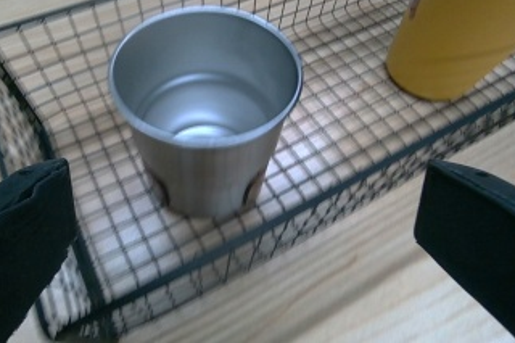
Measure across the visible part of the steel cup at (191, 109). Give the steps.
Real size ≈ 9.0 cm
Opposite edges: (159, 186), (233, 9)
Size in the image = √((233 − 159)² + (186 − 9)²) = 192 px
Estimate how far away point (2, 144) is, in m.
0.130
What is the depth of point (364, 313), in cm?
17.2
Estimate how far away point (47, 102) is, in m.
0.239
